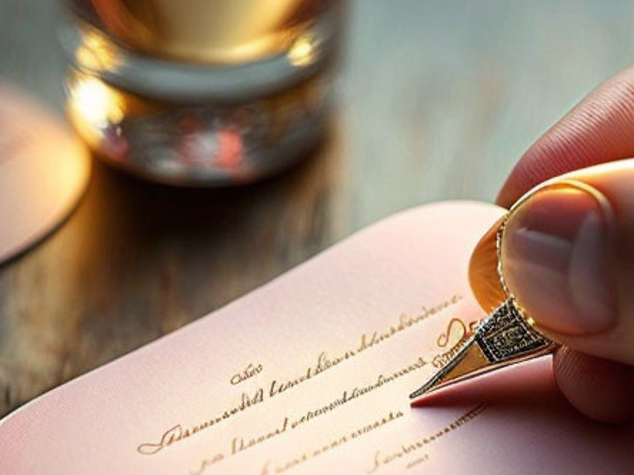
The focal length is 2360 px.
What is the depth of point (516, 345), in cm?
30.4
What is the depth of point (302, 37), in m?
0.353
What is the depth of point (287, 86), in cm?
35.5
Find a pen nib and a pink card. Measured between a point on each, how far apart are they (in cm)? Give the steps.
Pen nib: pixel (490, 350), depth ≈ 30.5 cm
Pink card: pixel (320, 437), depth ≈ 29.9 cm
Difference in the image plane ≈ 2.4 cm
Depth difference = 30.5 − 29.9 = 0.6 cm
Total distance = √(difference in the image plane² + depth difference²) = √(2.4² + 0.6²) = 2.5 cm
